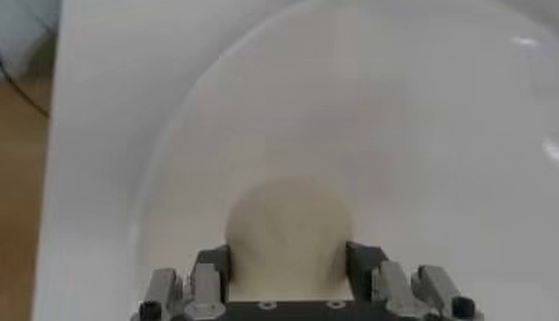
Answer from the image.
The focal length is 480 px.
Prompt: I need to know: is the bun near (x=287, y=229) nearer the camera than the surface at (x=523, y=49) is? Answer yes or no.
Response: Yes.

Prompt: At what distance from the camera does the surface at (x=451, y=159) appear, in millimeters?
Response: Around 291 mm.

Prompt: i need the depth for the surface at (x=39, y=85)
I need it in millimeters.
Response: Around 970 mm.

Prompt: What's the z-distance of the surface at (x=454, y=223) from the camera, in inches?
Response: Around 12 in.

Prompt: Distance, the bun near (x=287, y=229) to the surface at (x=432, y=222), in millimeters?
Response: Around 109 mm.

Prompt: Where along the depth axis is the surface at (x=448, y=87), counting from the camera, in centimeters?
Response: Around 28 cm.

